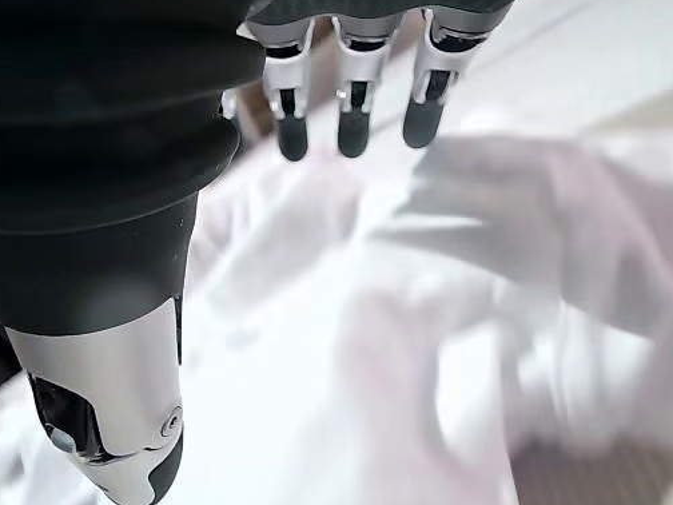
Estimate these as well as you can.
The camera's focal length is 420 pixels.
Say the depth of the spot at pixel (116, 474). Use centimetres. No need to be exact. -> Somewhere near 8 cm.
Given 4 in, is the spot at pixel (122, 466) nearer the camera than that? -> Yep
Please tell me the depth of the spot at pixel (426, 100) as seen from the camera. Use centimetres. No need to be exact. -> Its depth is about 17 cm.
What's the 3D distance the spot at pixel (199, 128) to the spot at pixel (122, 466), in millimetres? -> Roughly 64 mm in a straight line.
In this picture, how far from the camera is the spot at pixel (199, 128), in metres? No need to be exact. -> Depth: 0.06 m.
